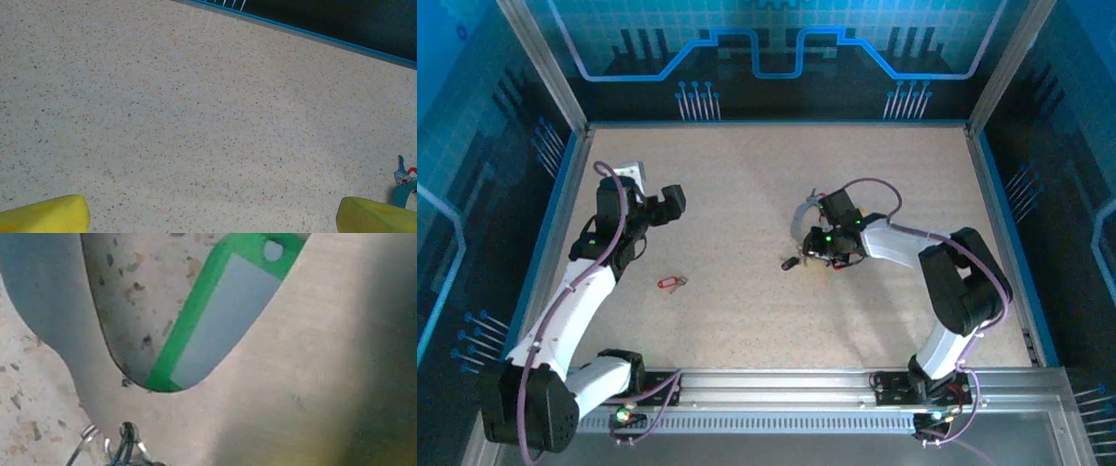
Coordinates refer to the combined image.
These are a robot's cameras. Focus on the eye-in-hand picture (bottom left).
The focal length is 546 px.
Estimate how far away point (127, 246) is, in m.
0.109
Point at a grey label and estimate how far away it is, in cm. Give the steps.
Pixel: (224, 312)
Edge pixels: (199, 381), (256, 268)
Size in pixels = sqrt((256 - 199)^2 + (381 - 268)^2) = 127 px
Real size ≈ 2.3 cm
Distance from the camera = focal length * real size / size in pixels = 546 * 2.3 / 127 = 9.9 cm
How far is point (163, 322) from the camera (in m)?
0.108
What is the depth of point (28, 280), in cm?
11.6
